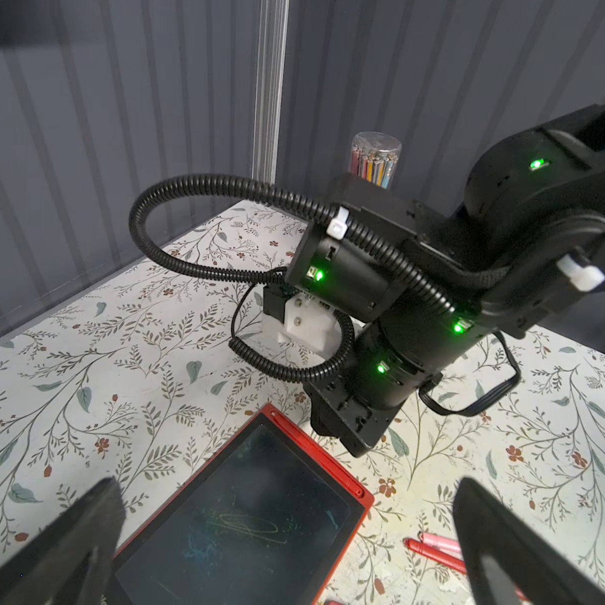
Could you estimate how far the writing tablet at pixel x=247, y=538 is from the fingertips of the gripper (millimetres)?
From the fingertips, the distance to the writing tablet at pixel x=247, y=538 comes to 249 millimetres.
